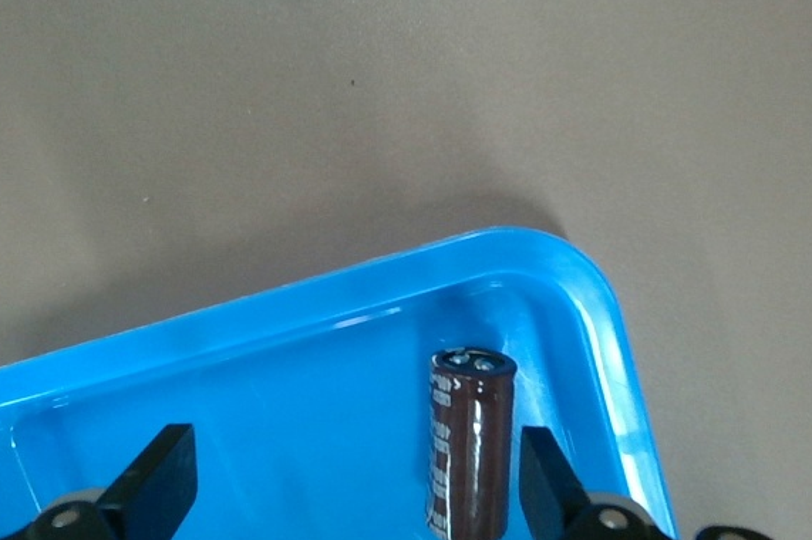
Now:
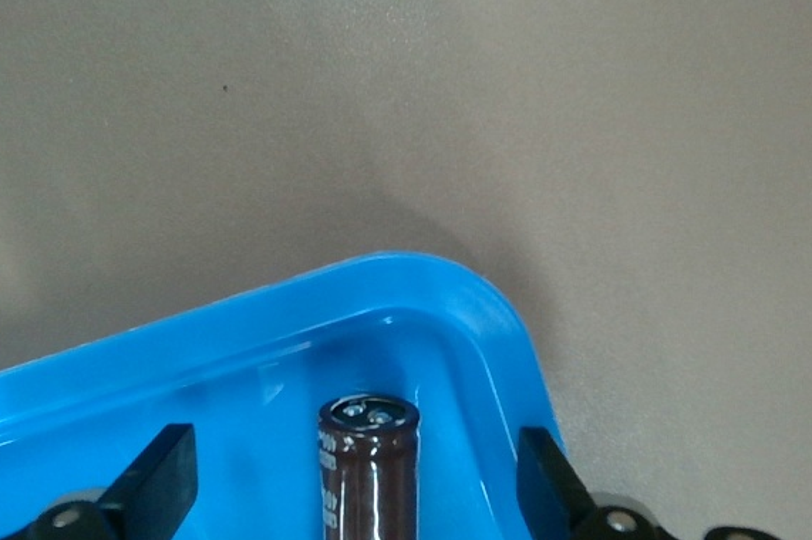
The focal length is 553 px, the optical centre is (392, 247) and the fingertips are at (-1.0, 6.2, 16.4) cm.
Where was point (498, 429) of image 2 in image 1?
[586, 380]
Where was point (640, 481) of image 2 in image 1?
[697, 429]
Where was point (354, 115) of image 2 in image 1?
[466, 108]
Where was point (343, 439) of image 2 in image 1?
[453, 381]
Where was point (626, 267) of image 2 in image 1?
[695, 245]
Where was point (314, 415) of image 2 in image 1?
[428, 360]
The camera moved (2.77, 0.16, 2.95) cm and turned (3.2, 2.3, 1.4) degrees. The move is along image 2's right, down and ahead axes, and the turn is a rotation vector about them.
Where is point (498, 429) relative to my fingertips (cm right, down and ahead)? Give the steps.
In image 1: (586, 380)
Lens distortion: small
Without the rotation = (586, 380) rotated by (-3.2, -2.3, -1.4) degrees = (568, 407)
Parallax in x = 568 - 498 = 70 px
Pixels from centre = 568 - 392 = 176 px
Depth = (focal length × move right - pixels from centre × move ahead) / parallax = (553 × 2.77 - 176 × 2.95) / 70 = (1531.81 - 519.2) / 70 = 1012.61 / 70 = 14.5 cm
Right of the camera = (x - centre x) × depth / focal length = (498 - 392) × 14.5 / 553 = 2.8 cm
Down from the camera = (y - centre y) × depth / focal length = (429 - 247) × 14.5 / 553 = 4.8 cm
Offset = (right, down, depth) - fingertips = (2.8, 4.8, 14.5) - (-1.0, 6.2, 16.4) = (3.8, -1.4, -1.9) cm
Between the fingers? maybe
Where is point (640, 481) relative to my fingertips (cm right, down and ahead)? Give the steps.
In image 1: (697, 429)
Lens distortion: small
Without the rotation = (697, 429) rotated by (-3.2, -2.3, -1.4) degrees = (679, 452)
Parallax in x = 679 - 640 = 39 px
Pixels from centre = 679 - 392 = 287 px
Depth = (focal length × move right - pixels from centre × move ahead) / parallax = (553 × 2.77 - 287 × 2.95) / 39 = (1531.81 - 846.65) / 39 = 685.16 / 39 = 17.6 cm
Right of the camera = (x - centre x) × depth / focal length = (640 - 392) × 17.6 / 553 = 7.9 cm
Down from the camera = (y - centre y) × depth / focal length = (481 - 247) × 17.6 / 553 = 7.4 cm
Offset = (right, down, depth) - fingertips = (7.9, 7.4, 17.6) - (-1.0, 6.2, 16.4) = (8.9, 1.2, 1.2) cm
Between the fingers? no
